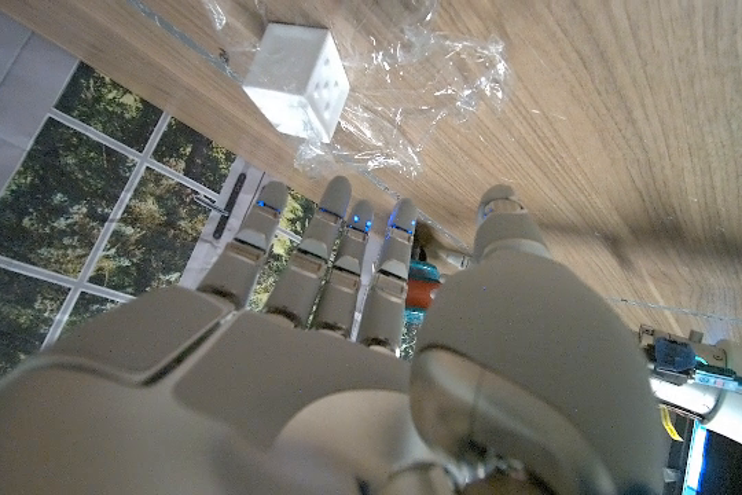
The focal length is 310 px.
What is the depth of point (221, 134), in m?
0.493
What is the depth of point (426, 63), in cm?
21.6
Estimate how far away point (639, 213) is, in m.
0.280
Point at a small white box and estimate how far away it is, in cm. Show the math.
Pixel: (296, 84)
Opposite edges: (253, 62), (346, 96)
Span in pixels = sqrt((346 - 253)**2 + (96 - 62)**2) = 99 px
Real span ~ 7.4 cm
Depth = focal length * real span / span in pixels = 310 * 7.4 / 99 = 23.2 cm
